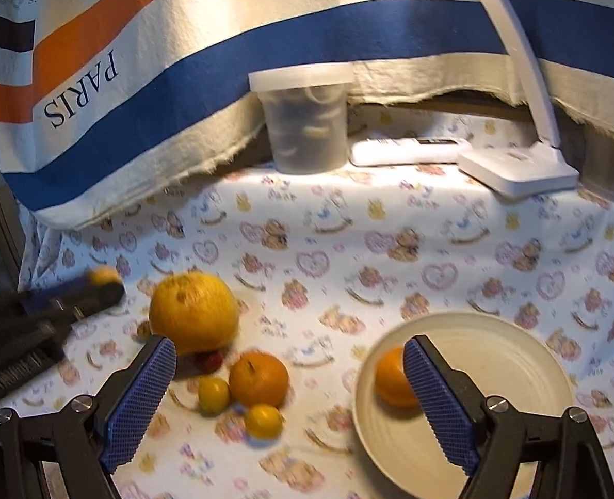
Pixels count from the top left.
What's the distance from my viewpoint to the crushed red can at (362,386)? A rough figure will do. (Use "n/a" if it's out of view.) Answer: n/a
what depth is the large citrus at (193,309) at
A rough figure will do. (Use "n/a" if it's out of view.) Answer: 25 centimeters
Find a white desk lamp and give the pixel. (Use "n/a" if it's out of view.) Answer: (517,171)
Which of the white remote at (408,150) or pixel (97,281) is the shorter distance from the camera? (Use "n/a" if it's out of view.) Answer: pixel (97,281)
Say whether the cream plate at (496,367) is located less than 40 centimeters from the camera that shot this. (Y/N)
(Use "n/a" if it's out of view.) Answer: Y
